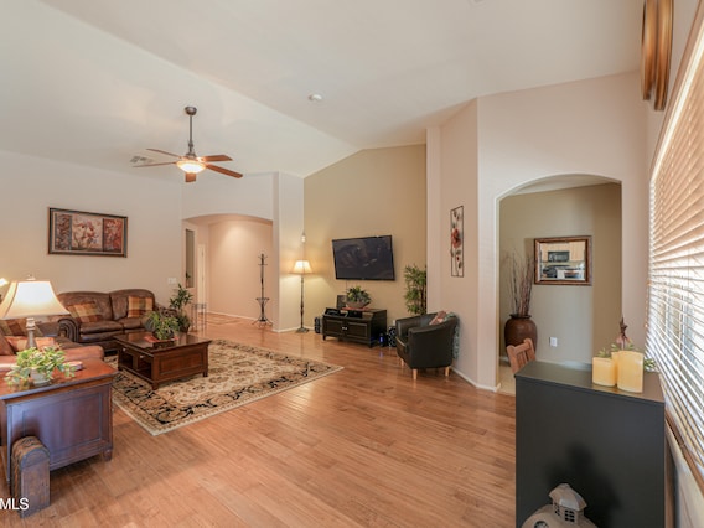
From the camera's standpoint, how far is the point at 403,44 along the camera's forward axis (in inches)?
135

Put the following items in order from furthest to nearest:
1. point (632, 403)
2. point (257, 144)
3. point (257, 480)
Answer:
1. point (257, 144)
2. point (257, 480)
3. point (632, 403)

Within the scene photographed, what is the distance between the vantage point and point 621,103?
3652mm

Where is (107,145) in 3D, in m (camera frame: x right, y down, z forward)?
(-3.88, -1.87, 5.60)

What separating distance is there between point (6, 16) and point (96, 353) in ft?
10.5

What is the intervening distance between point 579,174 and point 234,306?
817 centimetres

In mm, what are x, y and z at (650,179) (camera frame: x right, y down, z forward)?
(2389, -683, 3039)

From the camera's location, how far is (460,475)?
8.36 ft

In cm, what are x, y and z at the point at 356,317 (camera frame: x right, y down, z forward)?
(6, 96, 649)

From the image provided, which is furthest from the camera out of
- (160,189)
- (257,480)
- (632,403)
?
(160,189)

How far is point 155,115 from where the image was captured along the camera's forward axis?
4.94 m

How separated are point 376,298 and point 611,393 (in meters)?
5.58

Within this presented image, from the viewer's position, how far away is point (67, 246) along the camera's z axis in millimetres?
6020

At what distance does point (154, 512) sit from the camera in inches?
82.3

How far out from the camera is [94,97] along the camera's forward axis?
4425 mm

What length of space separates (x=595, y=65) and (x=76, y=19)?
4.94 meters

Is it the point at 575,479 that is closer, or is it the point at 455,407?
the point at 575,479

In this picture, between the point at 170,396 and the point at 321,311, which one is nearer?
the point at 170,396

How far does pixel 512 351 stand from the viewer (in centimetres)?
245

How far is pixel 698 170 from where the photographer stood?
140 cm

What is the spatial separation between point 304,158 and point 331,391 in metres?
4.58

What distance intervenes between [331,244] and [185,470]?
537 centimetres

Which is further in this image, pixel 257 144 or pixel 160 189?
pixel 160 189
